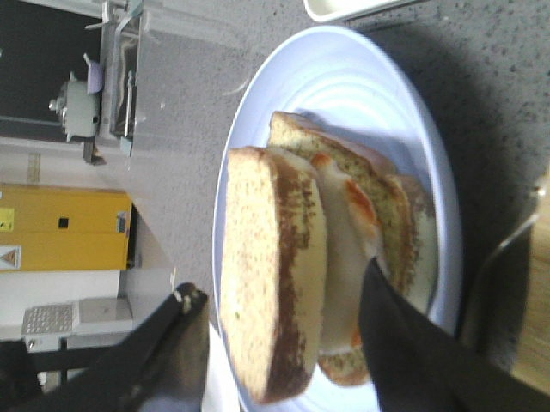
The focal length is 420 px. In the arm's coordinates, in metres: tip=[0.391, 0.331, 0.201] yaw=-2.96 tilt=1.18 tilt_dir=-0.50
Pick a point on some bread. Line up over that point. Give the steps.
Bread: pixel (273, 266)
Spot straight below the gripper: (443, 309)
Offset right in the picture ≈ -0.025 m
Offset up in the picture ≈ 0.015 m
Picture right, in the arm's axes = (cos(yaw), sin(yaw)) = (cos(-2.96), sin(-2.96)) = (-0.984, -0.181)
Picture up, in the arm's axes = (-sin(yaw), cos(yaw)) = (0.181, -0.984)
Move = offset right × picture right + offset up × picture up = -0.025 × (-0.984, -0.181) + 0.015 × (0.181, -0.984) = (0.027, -0.010) m
Goal = tip + move = (0.391, 0.331) + (0.027, -0.010) = (0.418, 0.321) m
Length of the move = √(0.027² + (-0.010)²) = 0.029 m
Lined up before moving (within 0.02 m)? 0.029 ≥ 0.02, so no
